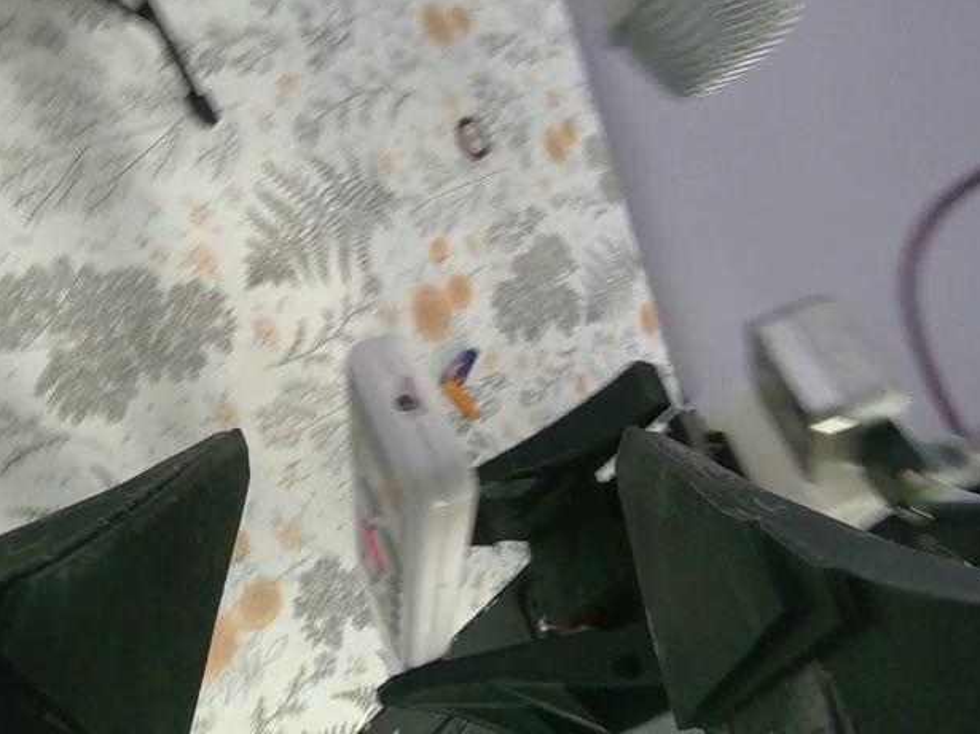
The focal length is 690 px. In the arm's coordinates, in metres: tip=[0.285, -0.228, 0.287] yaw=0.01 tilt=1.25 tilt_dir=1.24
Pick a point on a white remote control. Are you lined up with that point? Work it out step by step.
White remote control: pixel (415, 483)
Where the gripper would land if lowered vertically: (421, 446)
Gap right in the image ~ -0.002 m
Gap up in the image ~ -0.008 m
Image right, in the arm's axes = (cos(yaw), sin(yaw)) = (cos(0.01), sin(0.01)) = (1.000, 0.010)
Image up, in the arm's axes = (-sin(yaw), cos(yaw)) = (-0.010, 1.000)
Move = gap right * image right + gap up * image up = -0.002 * (1.000, 0.010) + (-0.008) * (-0.010, 1.000) = (-0.002, -0.008) m
Target = tip + move = (0.285, -0.228) + (-0.002, -0.008) = (0.283, -0.236) m
Length of the move = sqrt((-0.002)**2 + (-0.008)**2) = 0.008 m
Lined up (within 0.02 m)? 0.008 < 0.02, so yes
